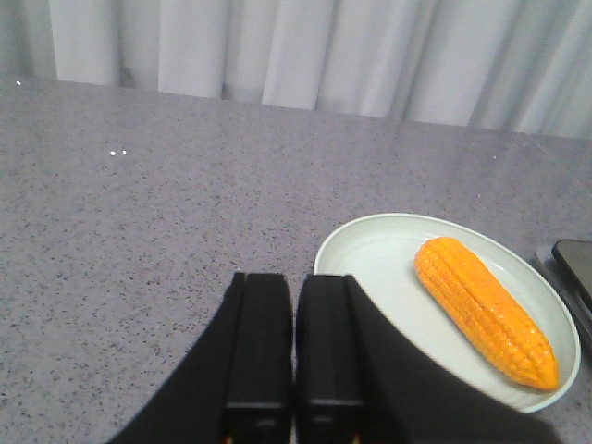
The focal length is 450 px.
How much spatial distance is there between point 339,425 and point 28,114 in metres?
0.589

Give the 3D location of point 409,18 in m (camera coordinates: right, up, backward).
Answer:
(0.150, 0.243, -0.609)

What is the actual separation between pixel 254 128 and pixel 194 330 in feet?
1.113

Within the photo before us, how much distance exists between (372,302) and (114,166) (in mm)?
435

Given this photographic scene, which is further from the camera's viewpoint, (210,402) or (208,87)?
(208,87)

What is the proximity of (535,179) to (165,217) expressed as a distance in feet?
1.510

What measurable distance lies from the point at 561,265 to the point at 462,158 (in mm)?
236

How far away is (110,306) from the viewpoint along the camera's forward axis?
0.328m

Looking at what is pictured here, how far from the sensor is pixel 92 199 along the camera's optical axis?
1.406ft

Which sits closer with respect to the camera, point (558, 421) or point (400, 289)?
point (558, 421)

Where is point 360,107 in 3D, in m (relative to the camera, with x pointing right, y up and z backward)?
(0.097, 0.144, -0.695)

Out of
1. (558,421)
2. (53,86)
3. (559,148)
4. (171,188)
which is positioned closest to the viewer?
(558,421)

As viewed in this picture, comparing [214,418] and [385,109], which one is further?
[385,109]

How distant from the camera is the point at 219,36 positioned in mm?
630

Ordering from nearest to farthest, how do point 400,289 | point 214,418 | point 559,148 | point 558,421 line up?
point 214,418
point 558,421
point 400,289
point 559,148

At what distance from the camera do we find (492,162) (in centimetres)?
61.3

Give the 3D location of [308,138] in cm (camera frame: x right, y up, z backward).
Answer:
(1.5, 8.4, -59.9)

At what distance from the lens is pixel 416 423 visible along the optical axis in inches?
2.41

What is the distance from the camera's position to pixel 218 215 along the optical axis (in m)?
0.435

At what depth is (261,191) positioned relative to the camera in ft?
1.573

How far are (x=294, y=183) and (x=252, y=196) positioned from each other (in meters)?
0.057

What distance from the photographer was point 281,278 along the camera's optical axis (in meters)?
0.113

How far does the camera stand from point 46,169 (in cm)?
45.8
